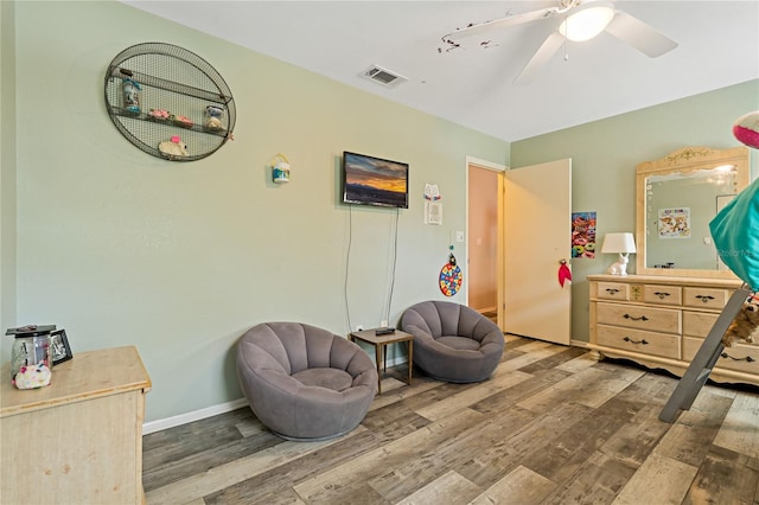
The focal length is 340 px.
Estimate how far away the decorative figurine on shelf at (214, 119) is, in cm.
240.4
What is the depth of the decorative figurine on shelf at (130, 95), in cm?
210.2
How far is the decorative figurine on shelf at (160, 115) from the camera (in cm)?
219.5
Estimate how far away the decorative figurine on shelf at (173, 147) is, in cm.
227.3
